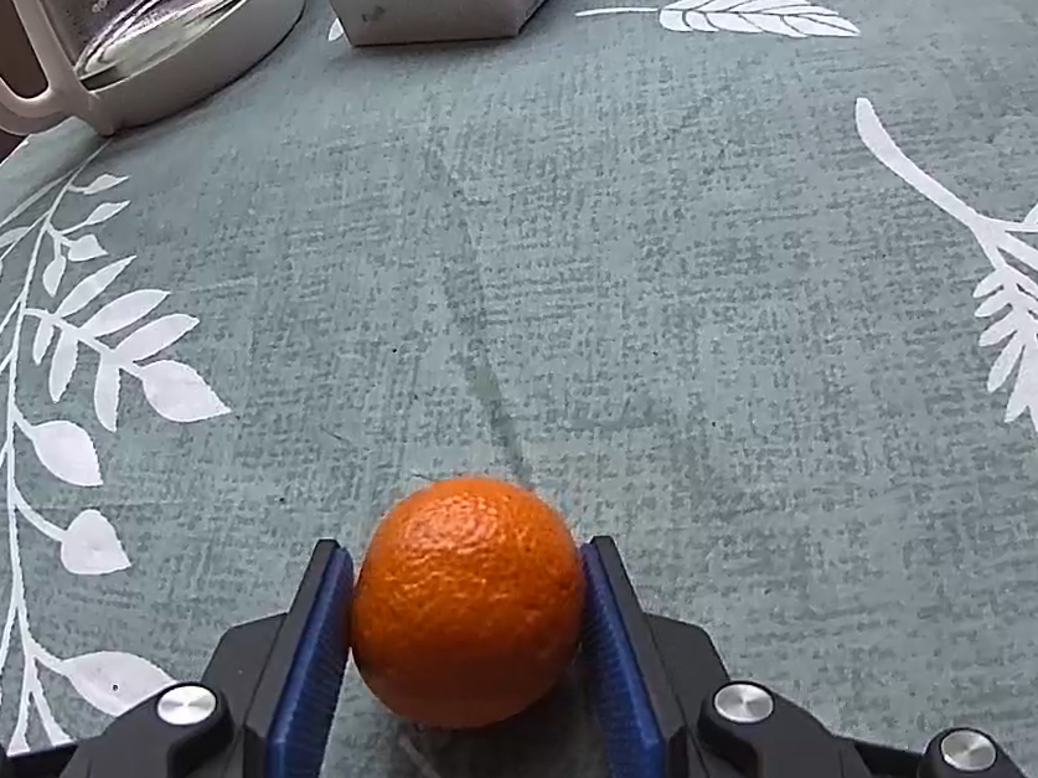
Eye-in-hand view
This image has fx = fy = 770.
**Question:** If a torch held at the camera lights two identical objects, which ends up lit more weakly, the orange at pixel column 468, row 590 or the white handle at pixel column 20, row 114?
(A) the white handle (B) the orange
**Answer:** (A)

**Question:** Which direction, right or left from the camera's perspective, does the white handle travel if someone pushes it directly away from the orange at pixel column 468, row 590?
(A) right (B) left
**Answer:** (B)

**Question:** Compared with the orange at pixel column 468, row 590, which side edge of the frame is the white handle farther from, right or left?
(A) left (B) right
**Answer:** (B)

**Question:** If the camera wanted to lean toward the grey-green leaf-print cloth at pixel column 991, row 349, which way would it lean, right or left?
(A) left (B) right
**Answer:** (B)

